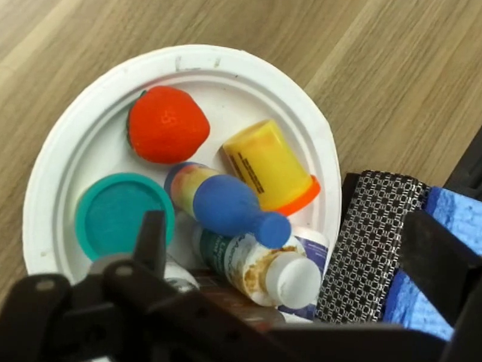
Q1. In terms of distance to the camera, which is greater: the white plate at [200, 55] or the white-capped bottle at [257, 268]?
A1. white plate

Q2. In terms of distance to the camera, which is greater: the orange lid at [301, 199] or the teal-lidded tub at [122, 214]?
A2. orange lid

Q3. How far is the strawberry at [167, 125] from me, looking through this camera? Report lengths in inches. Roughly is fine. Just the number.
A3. 9

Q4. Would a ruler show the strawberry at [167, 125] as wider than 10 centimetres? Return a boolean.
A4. False

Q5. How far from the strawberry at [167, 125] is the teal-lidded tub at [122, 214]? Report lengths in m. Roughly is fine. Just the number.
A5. 0.05

